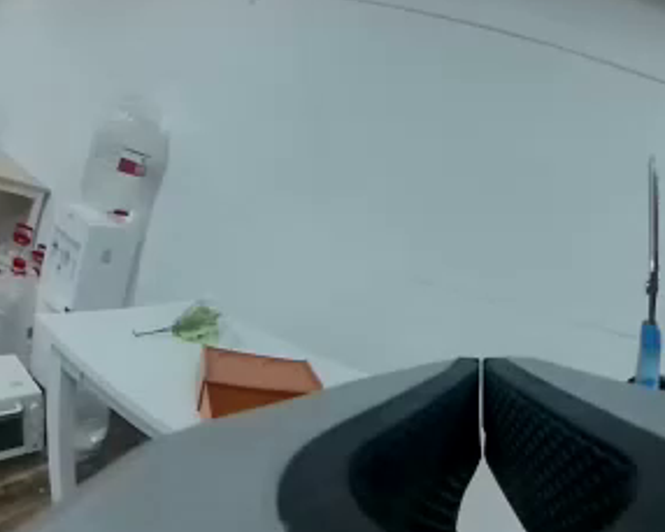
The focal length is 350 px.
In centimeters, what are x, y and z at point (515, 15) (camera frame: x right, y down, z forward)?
(72.1, -110.5, 113.9)

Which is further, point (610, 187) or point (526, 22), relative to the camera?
point (526, 22)

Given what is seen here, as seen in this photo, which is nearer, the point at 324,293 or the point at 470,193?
the point at 470,193

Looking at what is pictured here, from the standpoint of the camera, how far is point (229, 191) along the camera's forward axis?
5.126 feet

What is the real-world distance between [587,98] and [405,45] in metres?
0.824

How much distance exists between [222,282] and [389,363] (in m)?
0.749

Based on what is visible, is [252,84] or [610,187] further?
[252,84]

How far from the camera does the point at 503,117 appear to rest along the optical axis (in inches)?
45.71

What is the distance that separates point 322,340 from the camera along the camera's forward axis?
1.398m

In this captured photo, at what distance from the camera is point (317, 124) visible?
1.431 metres

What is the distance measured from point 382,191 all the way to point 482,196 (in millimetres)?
382

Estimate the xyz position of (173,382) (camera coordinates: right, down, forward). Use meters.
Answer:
(-0.368, 0.264, 0.849)

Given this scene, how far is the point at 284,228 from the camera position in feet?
4.795

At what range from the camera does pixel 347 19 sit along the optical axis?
1.412m

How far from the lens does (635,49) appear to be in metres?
0.936

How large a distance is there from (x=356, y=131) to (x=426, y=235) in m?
0.512

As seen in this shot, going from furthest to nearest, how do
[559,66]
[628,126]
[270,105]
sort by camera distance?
[270,105], [559,66], [628,126]

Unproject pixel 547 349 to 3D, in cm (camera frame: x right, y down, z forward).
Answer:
(73.1, 33.6, 110.6)

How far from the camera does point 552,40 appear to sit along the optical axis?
1081 millimetres

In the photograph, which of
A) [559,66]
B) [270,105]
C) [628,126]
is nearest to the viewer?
[628,126]

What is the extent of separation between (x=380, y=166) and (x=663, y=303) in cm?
124.4

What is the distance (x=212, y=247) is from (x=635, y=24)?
85.44 inches

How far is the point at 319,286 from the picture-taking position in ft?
4.604
